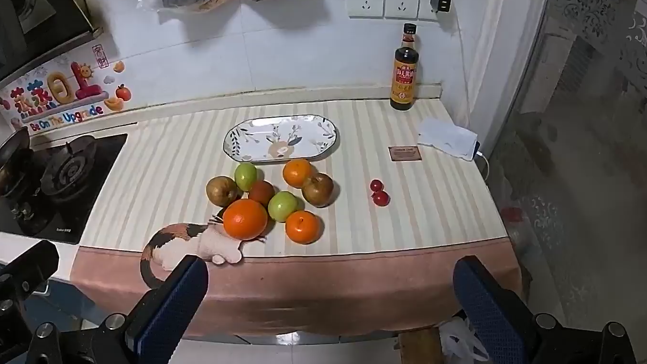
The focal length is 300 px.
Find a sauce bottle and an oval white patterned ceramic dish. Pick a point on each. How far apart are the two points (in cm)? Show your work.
Sauce bottle: pixel (405, 58), depth ≈ 69.2 cm
Oval white patterned ceramic dish: pixel (283, 138), depth ≈ 72.6 cm
Gap across the image ≈ 36.5 cm
Depth gap = 72.6 − 69.2 = 3.4 cm
Total distance = √(gap across the image² + depth gap²) = √(36.5² + 3.4²) = 36.7 cm
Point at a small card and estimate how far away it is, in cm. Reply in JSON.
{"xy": [400, 153], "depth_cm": 69.5}
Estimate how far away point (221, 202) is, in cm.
57.2
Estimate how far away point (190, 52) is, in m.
0.69
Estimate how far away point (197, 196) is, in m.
0.62
